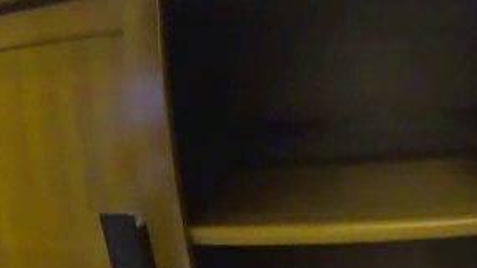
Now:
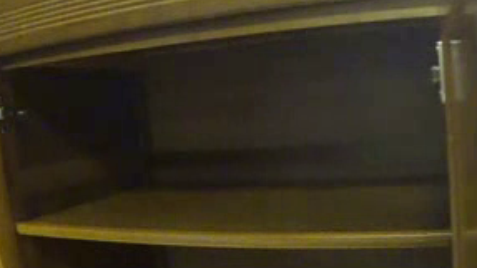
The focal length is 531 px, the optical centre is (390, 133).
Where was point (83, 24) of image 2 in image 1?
out of view
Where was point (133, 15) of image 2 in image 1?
out of view
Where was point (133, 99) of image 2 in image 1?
hidden
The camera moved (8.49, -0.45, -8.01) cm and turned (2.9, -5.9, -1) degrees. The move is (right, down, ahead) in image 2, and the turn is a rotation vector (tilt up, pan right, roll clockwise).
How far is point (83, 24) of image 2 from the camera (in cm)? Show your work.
In image 1: out of view, so can't triangulate
Estimated depth: about 46.7 cm
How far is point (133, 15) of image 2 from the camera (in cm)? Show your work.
In image 1: out of view, so can't triangulate
Estimated depth: about 45.9 cm
